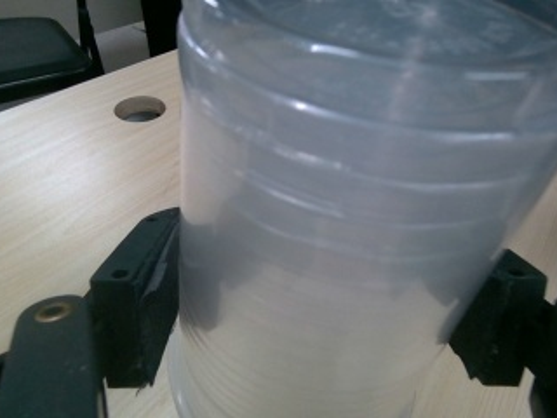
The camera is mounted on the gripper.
Input: From the camera, how far is the spot at (150, 161)? Reply in plain English.
Output: About 31.4 centimetres.
Input: How much farther into the scene does the spot at (72, 68) lie than the spot at (84, 199)? Reply in plain English.
Output: It's 66.6 centimetres deeper.
Input: How far does the camera sit from the table located at (6, 199)? Reply in plain English.
Output: It's roughly 26.6 centimetres from the lens.
Input: Would the spot at (73, 42) be farther from the viewpoint than the spot at (39, 246)? True or false?
Output: true
